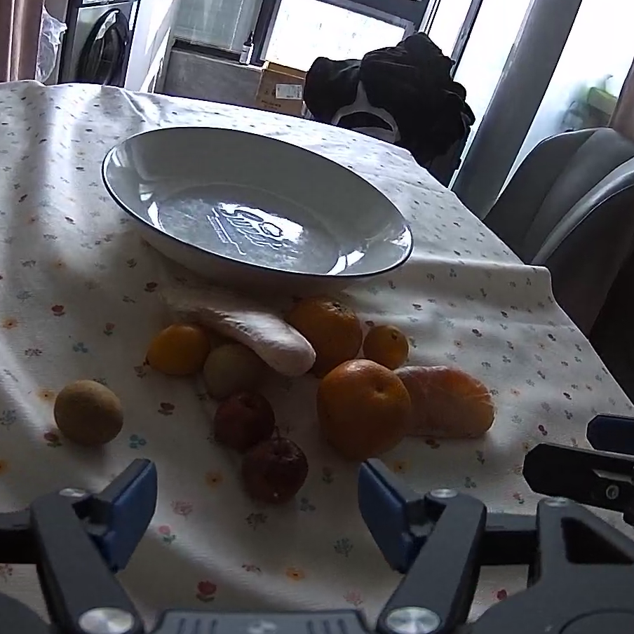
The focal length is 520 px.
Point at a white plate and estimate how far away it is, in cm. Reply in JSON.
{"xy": [244, 207], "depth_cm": 37.1}
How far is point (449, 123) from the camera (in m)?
1.19
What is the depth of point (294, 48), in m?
2.62
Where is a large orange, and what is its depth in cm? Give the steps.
Pixel: (361, 398)
Endpoints: (319, 417), (409, 399)
Size in the image = √((409 − 319)² + (417 − 399)²) = 92 px
True size ≈ 4.0 cm
Depth = focal length × true size / size in the image = 520 × 4.0 / 92 = 22.6 cm
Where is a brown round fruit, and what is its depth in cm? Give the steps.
Pixel: (275, 470)
Endpoints: (267, 502), (282, 438)
Size in the image = √((282 − 267)² + (502 − 438)²) = 66 px
True size ≈ 2.6 cm
Depth = focal length × true size / size in the image = 520 × 2.6 / 66 = 20.5 cm
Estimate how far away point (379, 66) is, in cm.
118.2
